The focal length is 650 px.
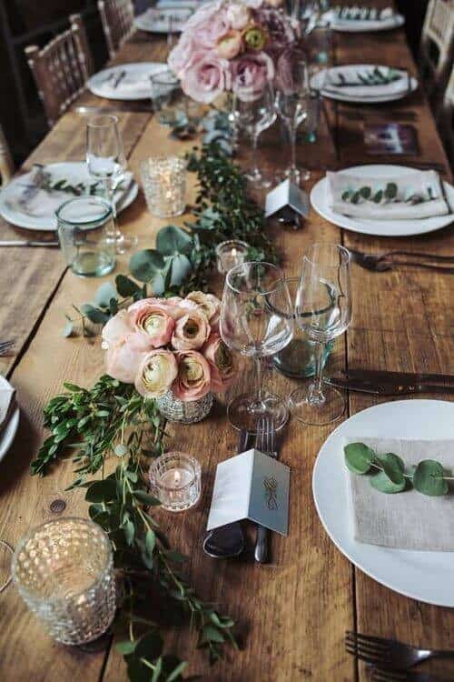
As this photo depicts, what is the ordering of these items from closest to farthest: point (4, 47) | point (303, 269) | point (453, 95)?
point (303, 269) < point (453, 95) < point (4, 47)

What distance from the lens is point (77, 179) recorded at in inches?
58.9

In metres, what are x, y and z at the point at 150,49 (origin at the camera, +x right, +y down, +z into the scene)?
(-0.27, -1.04, 2.33)

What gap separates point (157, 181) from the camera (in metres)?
1.37

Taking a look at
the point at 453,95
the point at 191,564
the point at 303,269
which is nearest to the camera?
the point at 191,564

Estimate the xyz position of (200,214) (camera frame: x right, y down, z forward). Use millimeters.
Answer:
(-53, -251, 1289)

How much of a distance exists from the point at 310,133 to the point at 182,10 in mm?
1365

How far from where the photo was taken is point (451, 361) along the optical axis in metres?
1.01

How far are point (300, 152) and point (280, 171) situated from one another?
126mm

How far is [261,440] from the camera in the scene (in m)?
0.88

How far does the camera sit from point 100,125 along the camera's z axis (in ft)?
4.15

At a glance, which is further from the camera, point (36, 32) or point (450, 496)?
point (36, 32)

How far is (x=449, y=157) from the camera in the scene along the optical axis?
7.30 feet

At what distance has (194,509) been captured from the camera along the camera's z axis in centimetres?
80

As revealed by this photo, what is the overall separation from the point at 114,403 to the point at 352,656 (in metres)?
0.45

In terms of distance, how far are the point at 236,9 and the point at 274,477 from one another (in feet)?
3.57

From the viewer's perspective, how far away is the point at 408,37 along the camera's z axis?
398cm

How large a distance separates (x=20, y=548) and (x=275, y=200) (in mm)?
940

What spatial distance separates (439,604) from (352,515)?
0.43ft

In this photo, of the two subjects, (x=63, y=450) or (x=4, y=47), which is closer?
(x=63, y=450)

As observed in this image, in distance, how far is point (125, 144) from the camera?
1.71 m

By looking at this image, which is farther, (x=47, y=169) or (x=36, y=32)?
(x=36, y=32)

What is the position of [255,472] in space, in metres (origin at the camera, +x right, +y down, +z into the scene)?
(0.03, 0.16, 0.78)
